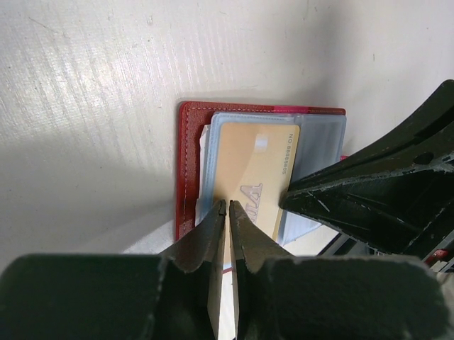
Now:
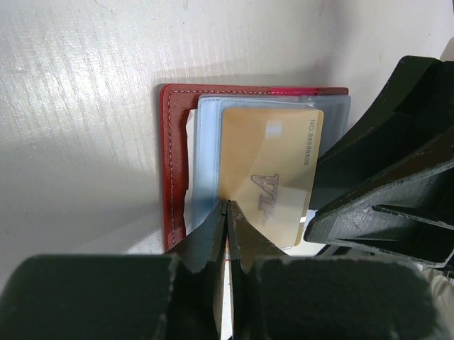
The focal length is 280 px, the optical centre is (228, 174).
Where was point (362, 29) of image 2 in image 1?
[352, 30]
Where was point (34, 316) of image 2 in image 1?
on the gripper
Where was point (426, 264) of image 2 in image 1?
hidden
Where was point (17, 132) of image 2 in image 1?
out of view
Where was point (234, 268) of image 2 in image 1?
on the gripper
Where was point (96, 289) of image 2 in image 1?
on the gripper
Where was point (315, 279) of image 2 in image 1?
on the gripper
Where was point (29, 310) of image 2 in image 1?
on the gripper
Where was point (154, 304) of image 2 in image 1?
on the gripper
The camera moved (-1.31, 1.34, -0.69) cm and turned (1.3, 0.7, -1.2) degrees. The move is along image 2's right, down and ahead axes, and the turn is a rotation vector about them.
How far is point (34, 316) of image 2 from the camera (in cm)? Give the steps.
Match in image 1: it moves with the camera, so can't triangulate
Depth ≈ 2.9 cm
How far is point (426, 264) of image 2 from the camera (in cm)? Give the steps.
Match in image 1: hidden, so can't triangulate
Depth ≈ 14.8 cm
